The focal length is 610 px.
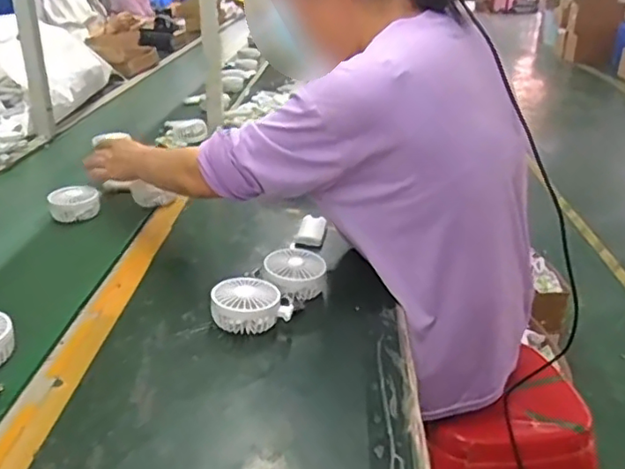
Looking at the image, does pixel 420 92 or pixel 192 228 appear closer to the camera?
pixel 420 92

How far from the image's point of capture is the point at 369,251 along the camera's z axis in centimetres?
87.8

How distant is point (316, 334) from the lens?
790 mm

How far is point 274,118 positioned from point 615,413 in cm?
127.0

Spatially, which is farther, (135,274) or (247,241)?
(247,241)

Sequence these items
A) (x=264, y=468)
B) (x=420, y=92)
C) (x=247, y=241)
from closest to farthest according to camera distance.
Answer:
(x=264, y=468), (x=420, y=92), (x=247, y=241)

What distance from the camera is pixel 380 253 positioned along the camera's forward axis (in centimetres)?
87.3

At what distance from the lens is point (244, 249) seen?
3.227 feet

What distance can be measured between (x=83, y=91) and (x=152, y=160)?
103.9cm

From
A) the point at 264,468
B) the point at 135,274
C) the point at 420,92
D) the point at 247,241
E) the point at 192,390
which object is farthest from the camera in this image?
the point at 247,241

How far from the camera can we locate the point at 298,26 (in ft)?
3.050

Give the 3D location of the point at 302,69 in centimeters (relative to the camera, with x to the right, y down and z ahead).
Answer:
(-1.6, -26.1, 96.8)

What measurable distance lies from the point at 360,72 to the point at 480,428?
0.572 metres

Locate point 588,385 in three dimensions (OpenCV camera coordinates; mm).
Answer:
(719, 395, 1644)

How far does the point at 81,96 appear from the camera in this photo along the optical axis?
1.828m

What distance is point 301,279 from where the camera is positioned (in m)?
0.834

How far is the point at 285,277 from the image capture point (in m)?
0.833

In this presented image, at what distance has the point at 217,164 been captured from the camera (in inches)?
32.99

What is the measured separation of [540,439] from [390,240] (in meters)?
0.435

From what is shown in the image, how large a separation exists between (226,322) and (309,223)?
12.10 inches

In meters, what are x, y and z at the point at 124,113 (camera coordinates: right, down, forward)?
(-0.589, -0.381, 1.895)

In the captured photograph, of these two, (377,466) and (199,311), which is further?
(199,311)

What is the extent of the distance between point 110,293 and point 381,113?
1.450ft
